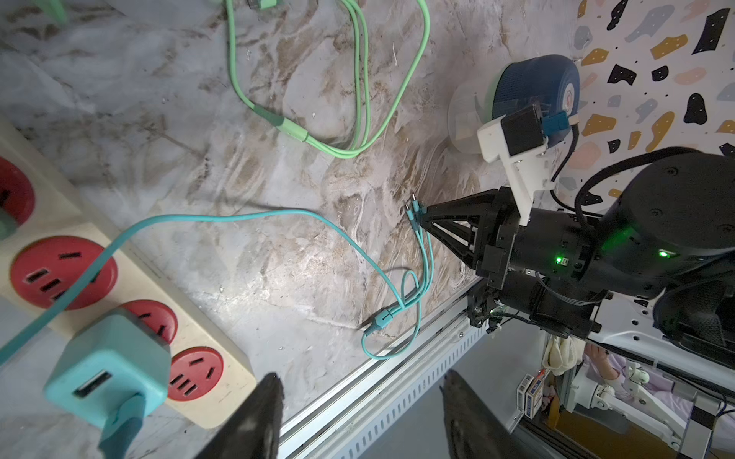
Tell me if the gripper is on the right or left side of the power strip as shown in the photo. Right.
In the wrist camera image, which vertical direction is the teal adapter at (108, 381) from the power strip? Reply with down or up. Down.
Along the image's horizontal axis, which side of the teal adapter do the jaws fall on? Right.
